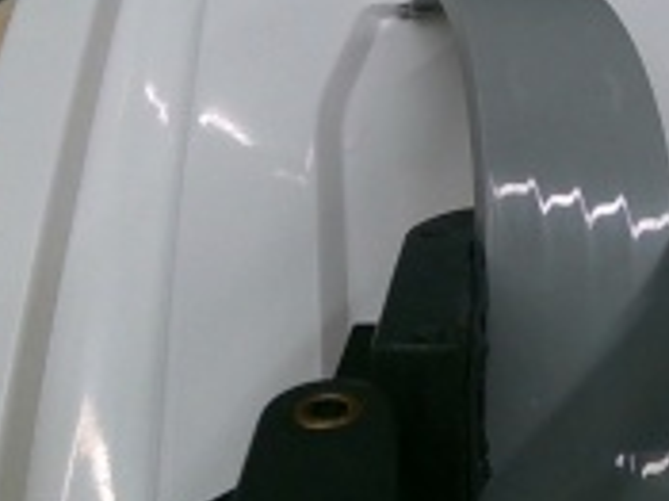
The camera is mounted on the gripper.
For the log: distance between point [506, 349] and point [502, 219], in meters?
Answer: 0.014 m
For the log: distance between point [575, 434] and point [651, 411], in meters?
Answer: 0.009 m
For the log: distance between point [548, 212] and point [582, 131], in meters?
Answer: 0.011 m
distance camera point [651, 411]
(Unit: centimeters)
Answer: 8.6 cm
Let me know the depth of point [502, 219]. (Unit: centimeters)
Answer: 8.9 cm
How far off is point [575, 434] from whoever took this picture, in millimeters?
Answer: 86 mm
